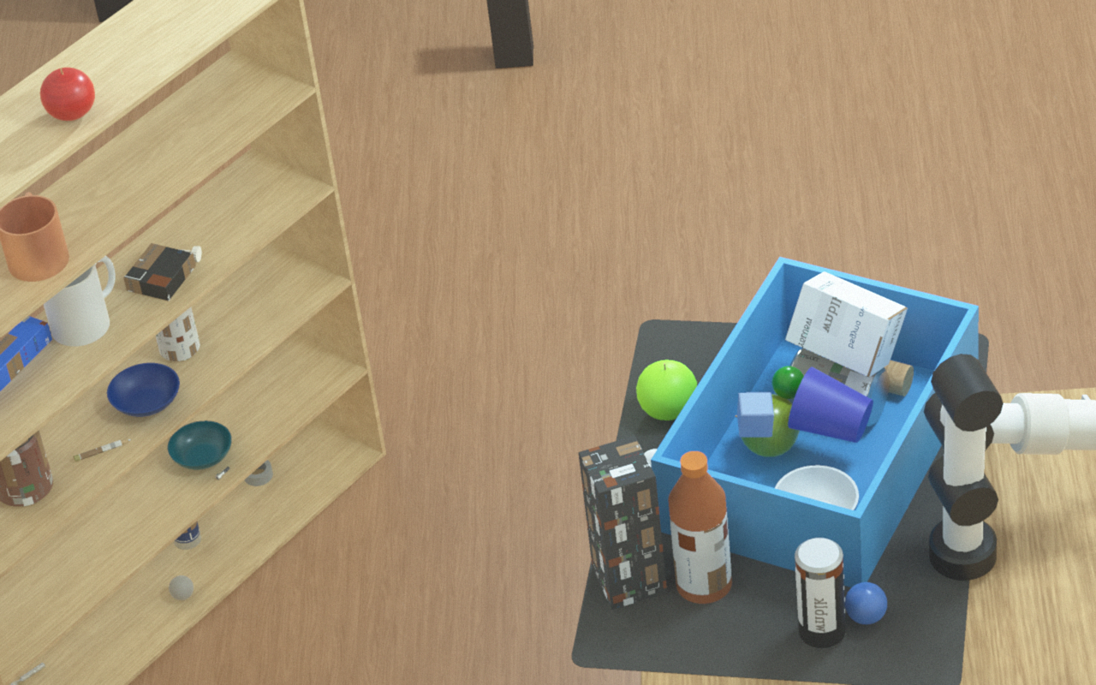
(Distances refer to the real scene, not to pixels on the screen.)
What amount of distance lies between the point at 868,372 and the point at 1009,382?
1474mm

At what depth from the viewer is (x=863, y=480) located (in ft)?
11.56

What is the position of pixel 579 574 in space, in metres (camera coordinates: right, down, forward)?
(0.050, 0.370, 4.713)

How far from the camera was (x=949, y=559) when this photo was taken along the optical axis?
337.7 cm

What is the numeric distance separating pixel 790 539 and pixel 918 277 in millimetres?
1830

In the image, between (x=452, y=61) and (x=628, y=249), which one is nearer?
(x=628, y=249)

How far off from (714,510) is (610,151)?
224.7 cm

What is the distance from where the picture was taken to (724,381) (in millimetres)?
3558

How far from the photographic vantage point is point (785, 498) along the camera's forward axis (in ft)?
11.00

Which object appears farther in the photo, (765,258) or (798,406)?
(765,258)

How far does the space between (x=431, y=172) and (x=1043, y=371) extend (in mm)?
1236

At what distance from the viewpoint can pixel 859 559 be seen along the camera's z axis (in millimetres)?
3365

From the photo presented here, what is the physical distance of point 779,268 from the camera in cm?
364.2

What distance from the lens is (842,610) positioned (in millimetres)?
3309

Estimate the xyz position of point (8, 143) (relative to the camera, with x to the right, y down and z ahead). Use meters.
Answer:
(-0.746, -0.275, 4.077)

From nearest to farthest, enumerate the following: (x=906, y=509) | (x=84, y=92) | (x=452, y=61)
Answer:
(x=906, y=509) < (x=84, y=92) < (x=452, y=61)

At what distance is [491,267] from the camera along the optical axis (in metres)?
5.28

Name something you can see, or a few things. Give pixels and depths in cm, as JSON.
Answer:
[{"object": "bottle", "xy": [699, 533], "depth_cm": 332.7}, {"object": "cube", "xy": [755, 414], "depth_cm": 346.5}]
